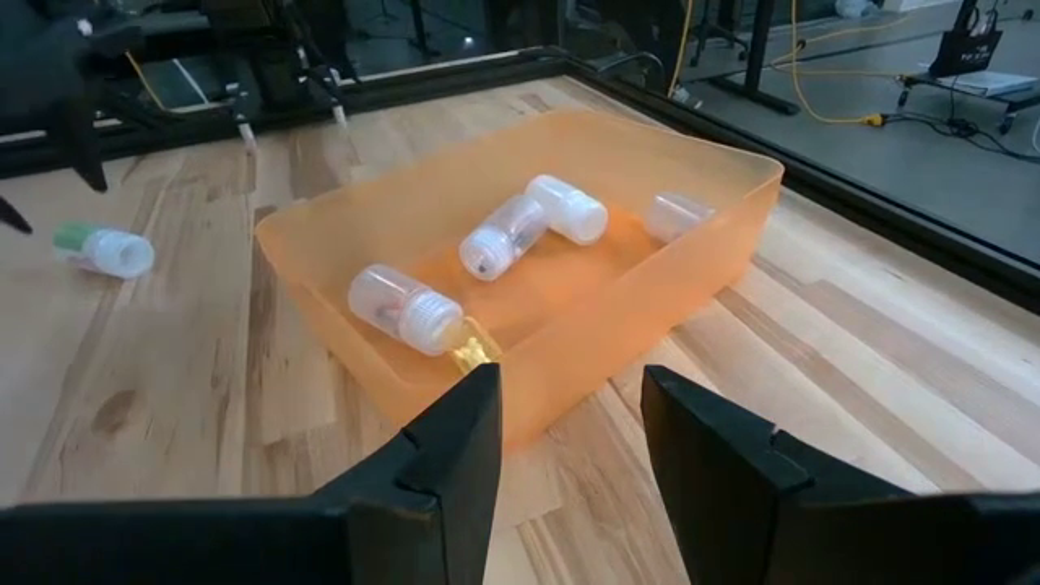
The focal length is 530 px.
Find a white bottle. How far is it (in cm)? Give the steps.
Position in the image: (114, 252)
Edges: (98, 272), (108, 229)
Size in the image = √((108 − 98)² + (272 − 229)²) = 44 px
True size ≈ 3.1 cm
Distance from the camera = focal length × true size / size in the image = 530 × 3.1 / 44 = 37.3 cm
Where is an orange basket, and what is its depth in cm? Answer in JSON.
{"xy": [582, 306], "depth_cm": 21.6}
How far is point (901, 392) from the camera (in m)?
0.247
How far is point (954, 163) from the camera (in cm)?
243.3
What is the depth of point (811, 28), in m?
4.322
